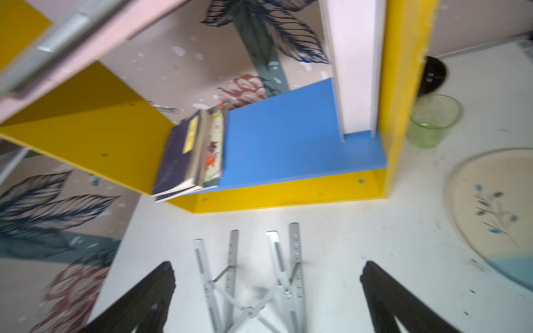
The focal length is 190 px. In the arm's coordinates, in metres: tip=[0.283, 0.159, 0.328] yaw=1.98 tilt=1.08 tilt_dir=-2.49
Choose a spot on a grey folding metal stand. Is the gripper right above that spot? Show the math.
Grey folding metal stand: pixel (287, 287)
Where the gripper would land: (337, 286)
Offset right in the picture ≈ -0.071 m
Offset up in the picture ≈ -0.003 m
Picture right, in the arm's axes = (cos(yaw), sin(yaw)) = (cos(1.98), sin(1.98)) = (-0.398, 0.917)
Picture up, in the arm's axes = (-sin(yaw), cos(yaw)) = (-0.917, -0.398)
Move = offset right * picture right + offset up * picture up = -0.071 * (-0.398, 0.917) + (-0.003) * (-0.917, -0.398) = (0.031, -0.064) m
Goal = tip + move = (0.283, 0.159) + (0.031, -0.064) = (0.314, 0.095) m
Distance to move = sqrt(0.031^2 + (-0.064)^2) = 0.071 m
Lined up (within 0.02 m)? 0.071 >= 0.02, so no
